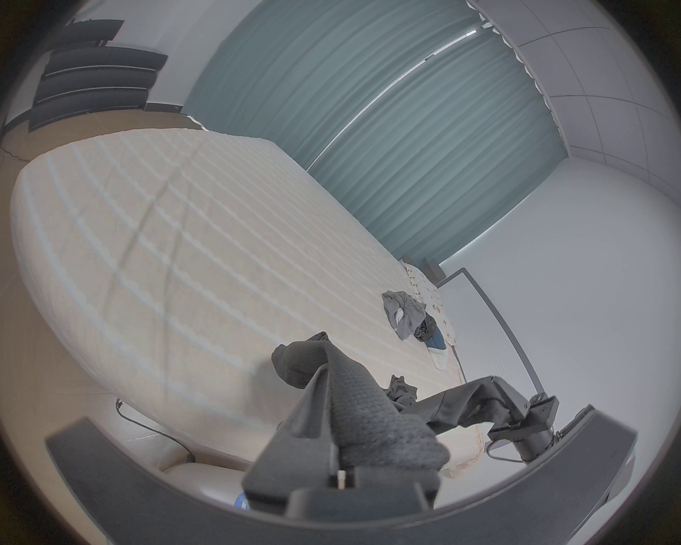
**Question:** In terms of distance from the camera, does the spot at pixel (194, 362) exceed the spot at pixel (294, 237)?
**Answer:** No

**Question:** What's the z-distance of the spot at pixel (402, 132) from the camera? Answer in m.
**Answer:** 1.28 m

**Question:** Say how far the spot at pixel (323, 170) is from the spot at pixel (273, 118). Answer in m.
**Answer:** 0.68 m

